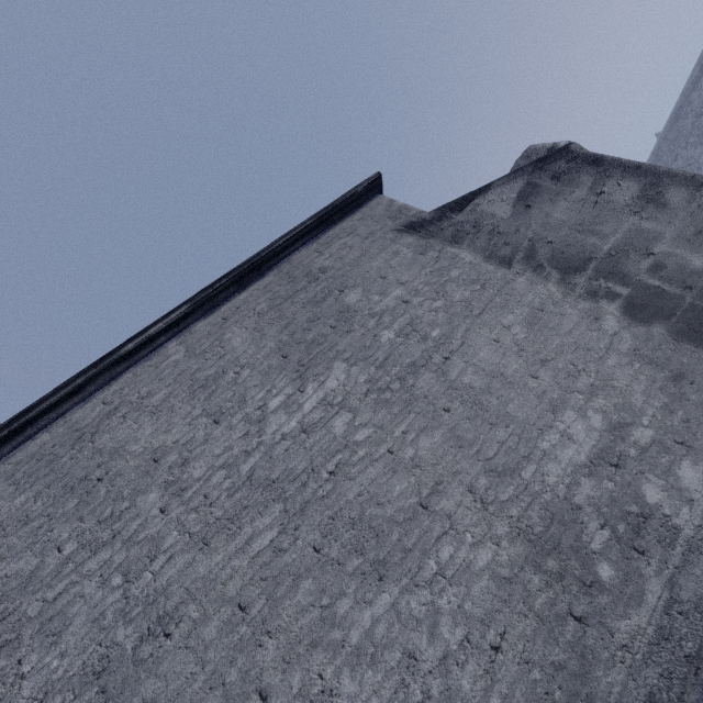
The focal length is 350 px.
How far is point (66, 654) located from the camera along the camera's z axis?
2596 mm

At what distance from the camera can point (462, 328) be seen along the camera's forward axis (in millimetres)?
3818

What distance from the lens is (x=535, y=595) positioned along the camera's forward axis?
7.81ft

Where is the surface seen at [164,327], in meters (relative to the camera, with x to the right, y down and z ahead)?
(-2.31, -0.29, 4.34)

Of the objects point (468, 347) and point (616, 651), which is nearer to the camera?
point (616, 651)

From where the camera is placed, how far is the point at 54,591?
2.87 meters

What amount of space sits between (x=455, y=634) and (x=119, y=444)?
346 centimetres

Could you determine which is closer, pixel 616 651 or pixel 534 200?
pixel 616 651

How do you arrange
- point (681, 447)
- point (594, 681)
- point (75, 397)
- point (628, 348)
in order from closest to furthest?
point (594, 681) < point (681, 447) < point (628, 348) < point (75, 397)

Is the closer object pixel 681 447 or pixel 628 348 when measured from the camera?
pixel 681 447

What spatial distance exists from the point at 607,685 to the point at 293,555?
6.95 ft

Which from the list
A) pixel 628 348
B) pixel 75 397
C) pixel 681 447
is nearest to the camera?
pixel 681 447

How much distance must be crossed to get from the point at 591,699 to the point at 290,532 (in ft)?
7.02

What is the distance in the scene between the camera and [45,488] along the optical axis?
345 cm

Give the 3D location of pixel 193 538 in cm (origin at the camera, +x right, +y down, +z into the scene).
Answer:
(-132, 157, 294)

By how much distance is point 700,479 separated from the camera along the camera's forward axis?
264 centimetres

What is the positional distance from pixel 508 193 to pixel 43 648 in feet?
20.0

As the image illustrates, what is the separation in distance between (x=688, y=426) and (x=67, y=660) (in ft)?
16.8

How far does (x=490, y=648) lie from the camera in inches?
88.9

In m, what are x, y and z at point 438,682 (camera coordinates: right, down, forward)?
(0.55, 2.07, 2.20)

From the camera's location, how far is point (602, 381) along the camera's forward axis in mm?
3217

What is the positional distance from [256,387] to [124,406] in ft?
4.97

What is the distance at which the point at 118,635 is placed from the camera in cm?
262
